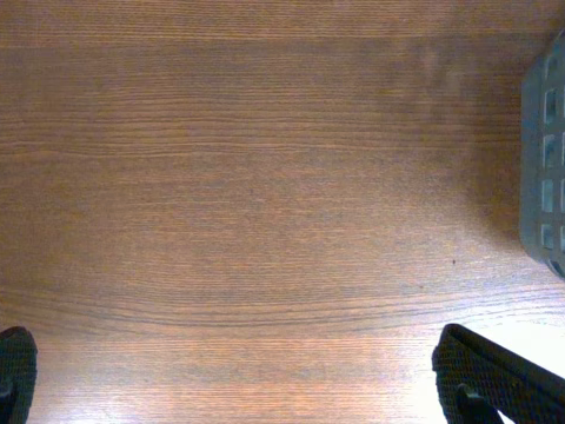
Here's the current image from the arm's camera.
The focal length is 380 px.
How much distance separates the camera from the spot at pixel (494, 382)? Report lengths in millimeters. 78
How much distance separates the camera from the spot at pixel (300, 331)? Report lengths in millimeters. 363
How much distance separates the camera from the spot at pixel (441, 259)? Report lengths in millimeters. 370
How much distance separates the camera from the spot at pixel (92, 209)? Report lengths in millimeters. 346
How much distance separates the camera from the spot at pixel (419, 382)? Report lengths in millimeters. 372
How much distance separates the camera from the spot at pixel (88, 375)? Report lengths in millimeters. 351
